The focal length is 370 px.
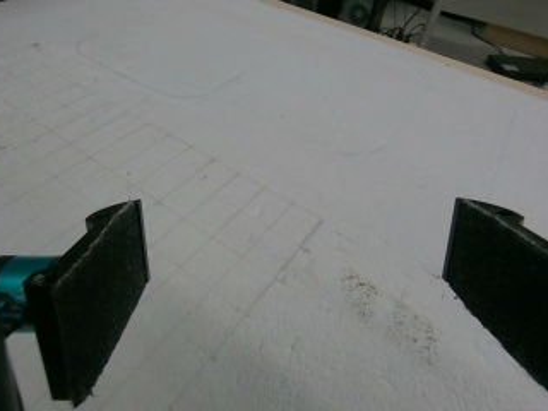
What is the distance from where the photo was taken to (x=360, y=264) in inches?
7.52

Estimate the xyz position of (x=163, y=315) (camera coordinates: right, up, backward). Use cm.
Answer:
(-4.8, -4.8, -15.9)

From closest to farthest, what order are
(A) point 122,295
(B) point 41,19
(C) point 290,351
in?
(A) point 122,295, (C) point 290,351, (B) point 41,19

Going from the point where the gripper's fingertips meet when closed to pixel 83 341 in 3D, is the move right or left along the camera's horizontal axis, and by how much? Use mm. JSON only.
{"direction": "left", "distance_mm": 39}

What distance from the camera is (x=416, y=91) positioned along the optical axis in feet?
1.068

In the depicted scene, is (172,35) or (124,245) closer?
(124,245)

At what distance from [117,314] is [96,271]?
1.4 centimetres

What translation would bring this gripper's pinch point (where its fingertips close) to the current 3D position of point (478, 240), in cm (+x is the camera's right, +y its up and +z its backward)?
(4.5, -0.2, 2.3)

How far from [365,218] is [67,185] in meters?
0.169

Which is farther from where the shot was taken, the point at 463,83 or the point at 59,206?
the point at 463,83

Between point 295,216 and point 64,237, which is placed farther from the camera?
point 295,216

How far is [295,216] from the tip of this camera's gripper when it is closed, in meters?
0.096

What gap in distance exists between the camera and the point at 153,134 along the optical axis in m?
0.244

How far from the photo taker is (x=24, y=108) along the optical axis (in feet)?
0.811

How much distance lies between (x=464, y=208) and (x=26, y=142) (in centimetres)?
24.2

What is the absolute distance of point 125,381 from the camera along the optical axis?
0.139m

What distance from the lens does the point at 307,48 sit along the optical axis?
36.2 centimetres

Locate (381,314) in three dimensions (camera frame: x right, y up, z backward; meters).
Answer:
(0.049, -0.050, -0.173)

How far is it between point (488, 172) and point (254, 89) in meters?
0.180

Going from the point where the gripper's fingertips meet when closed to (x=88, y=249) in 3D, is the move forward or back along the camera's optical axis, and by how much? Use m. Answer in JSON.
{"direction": "back", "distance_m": 0.042}

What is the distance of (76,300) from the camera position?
0.215 feet

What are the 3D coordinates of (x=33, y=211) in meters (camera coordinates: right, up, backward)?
(-0.126, -0.003, -0.188)

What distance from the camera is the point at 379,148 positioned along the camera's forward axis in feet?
0.858

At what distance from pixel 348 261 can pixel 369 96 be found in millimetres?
172

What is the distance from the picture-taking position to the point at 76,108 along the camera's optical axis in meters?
0.254

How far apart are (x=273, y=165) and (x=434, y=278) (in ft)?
0.366

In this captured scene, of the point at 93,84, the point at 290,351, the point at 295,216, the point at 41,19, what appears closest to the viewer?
the point at 290,351
